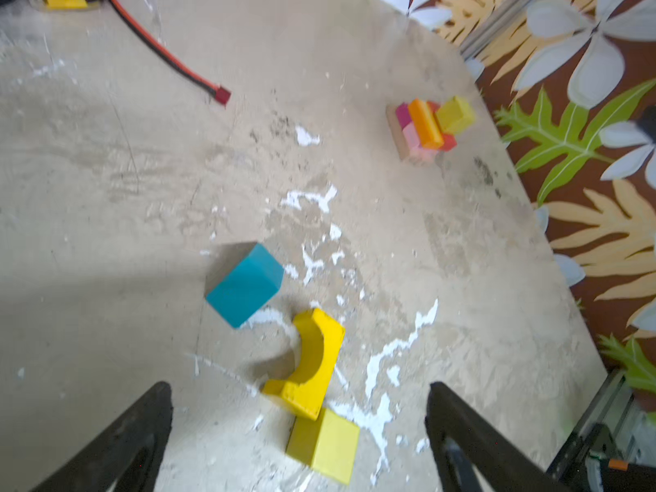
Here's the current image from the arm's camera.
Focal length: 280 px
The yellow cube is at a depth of 160 millimeters.
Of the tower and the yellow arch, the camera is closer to the yellow arch.
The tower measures 62 millimeters across.
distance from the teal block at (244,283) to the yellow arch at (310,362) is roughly 68 millimeters
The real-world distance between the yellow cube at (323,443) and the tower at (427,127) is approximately 327 millimeters.
